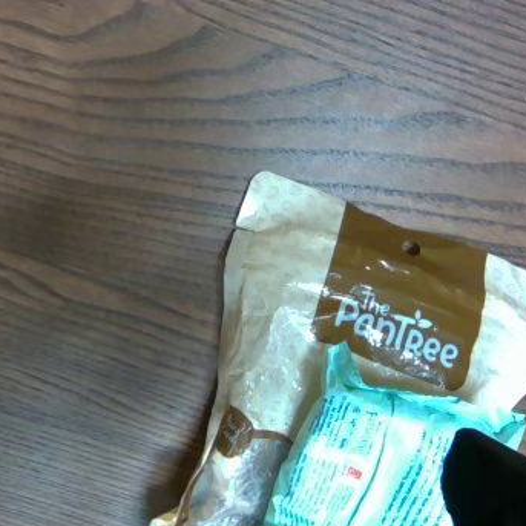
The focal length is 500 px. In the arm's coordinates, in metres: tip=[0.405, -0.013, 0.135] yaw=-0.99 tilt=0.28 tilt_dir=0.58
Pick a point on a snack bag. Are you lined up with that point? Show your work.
Snack bag: pixel (442, 315)
Going straight down, the gripper lands at: (191, 297)
Gap right in the image: about 0.106 m
Gap up in the image: about 0.000 m
Image right, in the arm's axes = (cos(yaw), sin(yaw)) = (cos(-0.99), sin(-0.99)) = (0.549, -0.836)
Image up, in the arm's axes = (-sin(yaw), cos(yaw)) = (0.836, 0.549)
Move = gap right * image right + gap up * image up = 0.106 * (0.549, -0.836) + 0.000 * (0.836, 0.549) = (0.058, -0.089) m
New position = tip + move = (0.405, -0.013) + (0.058, -0.089) = (0.463, -0.102) m
Distance to move = sqrt(0.058^2 + (-0.089)^2) = 0.106 m
Lined up (within 0.02 m)? 0.106 >= 0.02, so no
